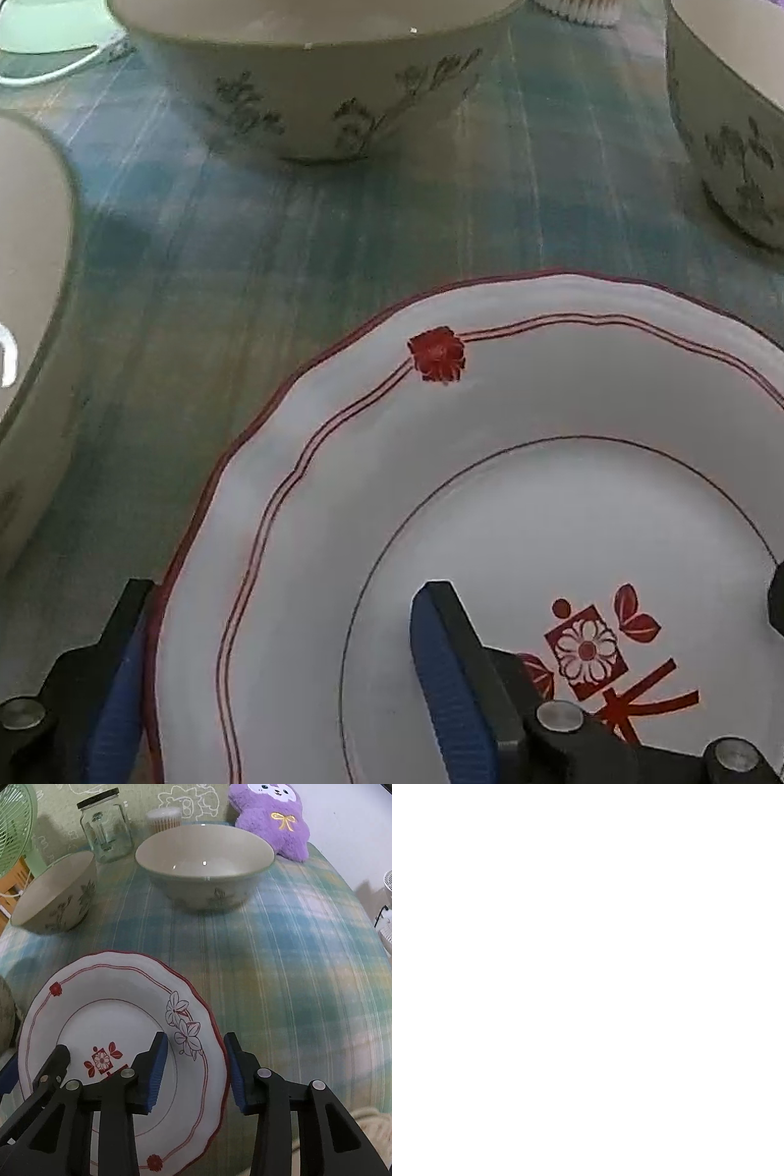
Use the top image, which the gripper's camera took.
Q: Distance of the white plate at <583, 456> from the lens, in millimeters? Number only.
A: 143
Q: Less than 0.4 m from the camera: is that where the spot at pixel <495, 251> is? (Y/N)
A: Y
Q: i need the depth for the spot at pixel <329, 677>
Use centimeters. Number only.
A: 11
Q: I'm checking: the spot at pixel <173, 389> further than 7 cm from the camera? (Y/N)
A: Y
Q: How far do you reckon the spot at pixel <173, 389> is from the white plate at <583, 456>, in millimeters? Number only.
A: 104
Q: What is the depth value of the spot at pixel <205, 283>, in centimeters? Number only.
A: 17
